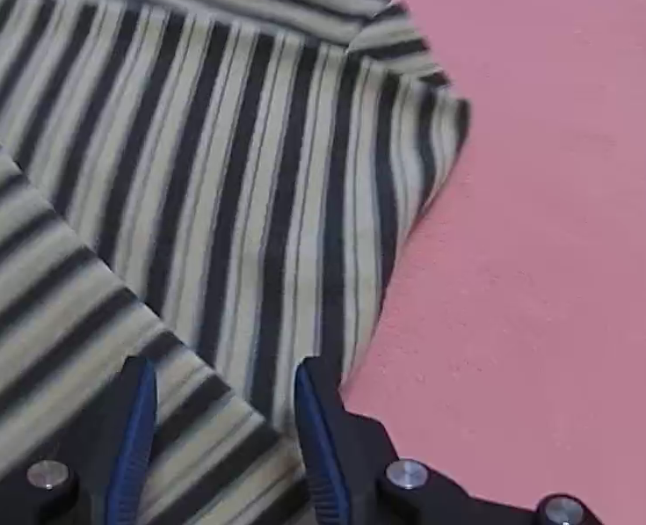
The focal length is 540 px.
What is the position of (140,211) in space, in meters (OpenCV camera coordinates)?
(-0.059, -0.016, 0.166)

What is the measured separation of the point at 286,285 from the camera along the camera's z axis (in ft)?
0.546

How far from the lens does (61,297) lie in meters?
0.144

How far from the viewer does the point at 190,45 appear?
20.0 centimetres

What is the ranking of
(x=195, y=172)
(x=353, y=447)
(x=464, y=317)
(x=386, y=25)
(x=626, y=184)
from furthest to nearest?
(x=626, y=184) → (x=386, y=25) → (x=464, y=317) → (x=195, y=172) → (x=353, y=447)

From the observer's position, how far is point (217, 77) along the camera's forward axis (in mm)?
199

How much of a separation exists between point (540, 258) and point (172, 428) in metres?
0.172

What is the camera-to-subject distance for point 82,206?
160 mm

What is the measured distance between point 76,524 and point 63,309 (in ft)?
0.294

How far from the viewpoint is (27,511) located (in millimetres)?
63

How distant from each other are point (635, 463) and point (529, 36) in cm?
24.5

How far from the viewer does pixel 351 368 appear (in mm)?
160

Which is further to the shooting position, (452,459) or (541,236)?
(541,236)

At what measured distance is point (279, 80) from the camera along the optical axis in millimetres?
208

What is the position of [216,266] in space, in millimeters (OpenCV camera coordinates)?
(-33, 1, 165)

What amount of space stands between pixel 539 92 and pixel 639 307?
0.418ft

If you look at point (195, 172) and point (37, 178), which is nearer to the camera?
point (37, 178)

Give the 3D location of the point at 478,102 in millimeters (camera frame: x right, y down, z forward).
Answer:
(80, -78, 253)

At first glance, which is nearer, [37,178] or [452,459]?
[37,178]

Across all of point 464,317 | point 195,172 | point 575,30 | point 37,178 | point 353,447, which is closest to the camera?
point 353,447

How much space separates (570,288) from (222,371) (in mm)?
165

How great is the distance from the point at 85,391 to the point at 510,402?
15.2 centimetres

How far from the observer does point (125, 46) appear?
0.631ft
